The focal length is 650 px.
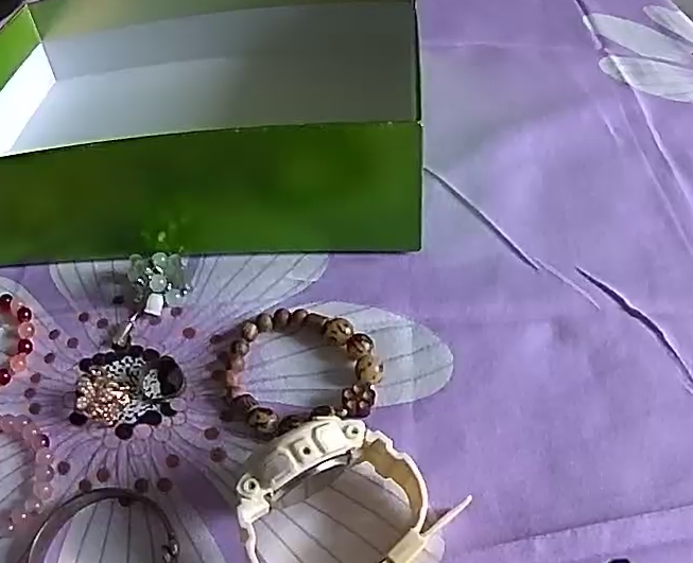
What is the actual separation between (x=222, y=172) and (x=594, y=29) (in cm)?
35.0

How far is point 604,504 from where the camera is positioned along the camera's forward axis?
0.220 meters

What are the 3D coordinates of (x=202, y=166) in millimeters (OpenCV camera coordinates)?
(-61, -50, 273)

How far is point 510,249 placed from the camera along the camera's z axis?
30.9 centimetres

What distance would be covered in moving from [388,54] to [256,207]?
202 mm

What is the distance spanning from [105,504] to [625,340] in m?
0.230

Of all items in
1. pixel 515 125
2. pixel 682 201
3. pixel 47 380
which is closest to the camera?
pixel 47 380

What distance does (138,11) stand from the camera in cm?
42.2

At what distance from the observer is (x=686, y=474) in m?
0.224

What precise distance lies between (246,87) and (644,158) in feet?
0.832

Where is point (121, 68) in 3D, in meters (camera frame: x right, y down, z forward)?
(-0.166, -0.166, 0.457)

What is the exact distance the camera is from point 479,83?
16.11 inches

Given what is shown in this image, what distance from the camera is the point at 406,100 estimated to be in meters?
0.396

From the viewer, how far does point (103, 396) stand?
0.836ft

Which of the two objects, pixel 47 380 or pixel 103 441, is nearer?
pixel 103 441

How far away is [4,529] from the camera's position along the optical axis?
0.224m

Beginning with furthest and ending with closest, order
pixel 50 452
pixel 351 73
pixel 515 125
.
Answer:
pixel 351 73, pixel 515 125, pixel 50 452

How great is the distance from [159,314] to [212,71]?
0.220m

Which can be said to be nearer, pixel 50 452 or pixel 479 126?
pixel 50 452

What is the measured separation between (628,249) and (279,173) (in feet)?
0.568

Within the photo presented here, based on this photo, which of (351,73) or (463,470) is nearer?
(463,470)

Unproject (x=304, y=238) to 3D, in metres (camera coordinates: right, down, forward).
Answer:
(-0.020, -0.020, 0.305)

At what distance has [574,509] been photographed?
22.0 centimetres
